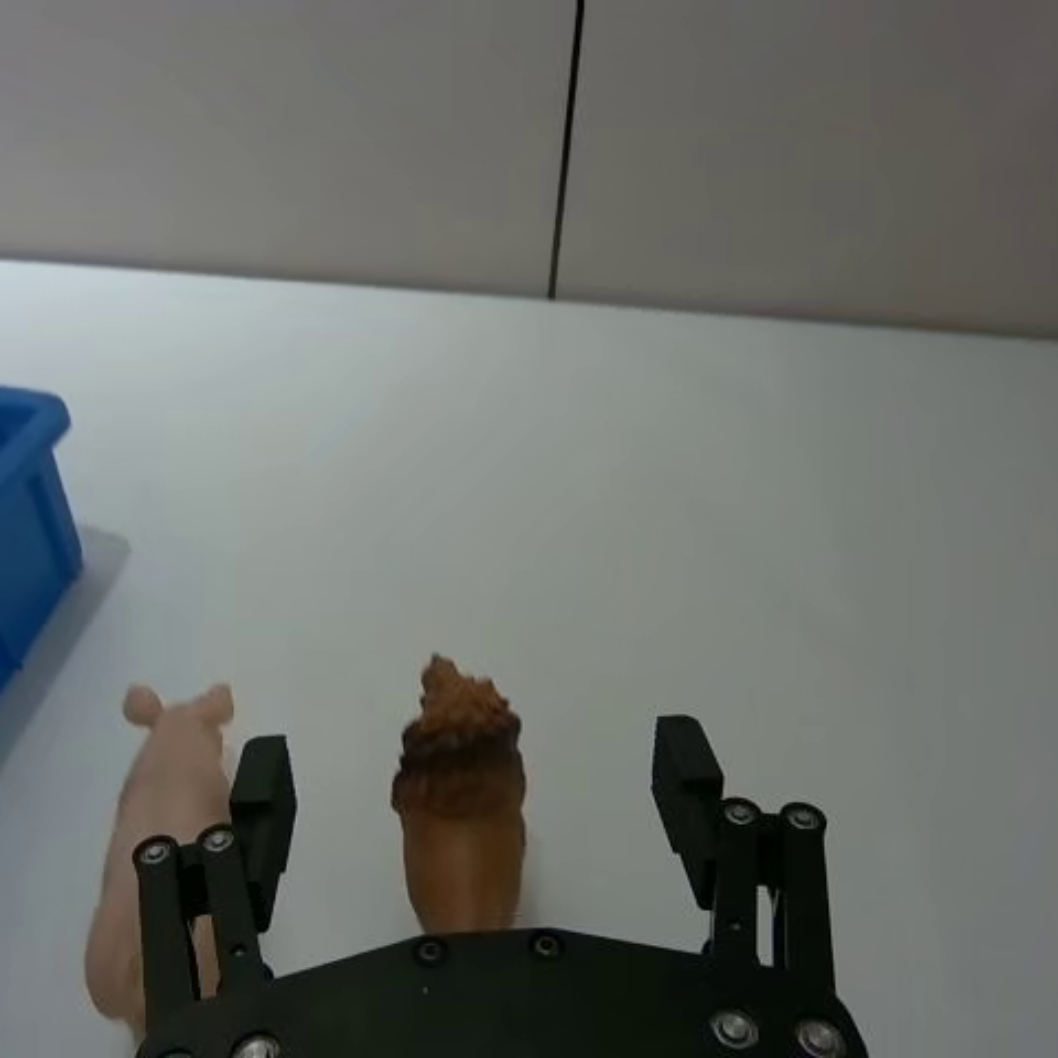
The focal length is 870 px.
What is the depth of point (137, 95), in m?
0.493
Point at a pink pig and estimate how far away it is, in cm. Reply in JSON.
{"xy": [175, 794], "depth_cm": 21.3}
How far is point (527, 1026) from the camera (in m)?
0.100
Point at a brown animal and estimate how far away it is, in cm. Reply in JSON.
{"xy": [459, 783], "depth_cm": 20.2}
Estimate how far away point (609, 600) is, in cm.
34.5
